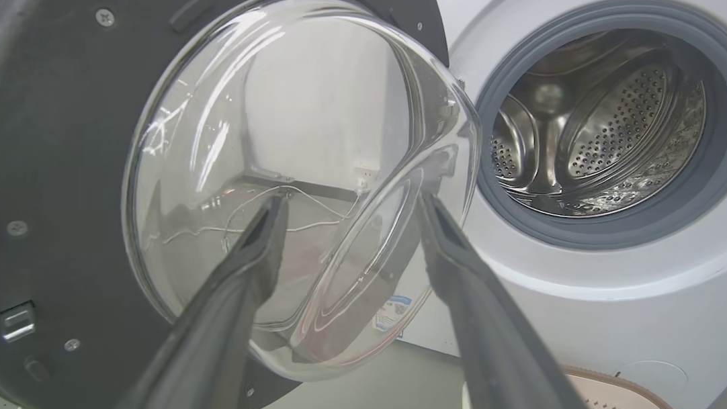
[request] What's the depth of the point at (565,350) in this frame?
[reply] 0.573 metres
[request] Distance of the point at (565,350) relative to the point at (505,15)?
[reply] 0.546 metres
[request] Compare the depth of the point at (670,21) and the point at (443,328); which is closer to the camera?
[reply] the point at (670,21)
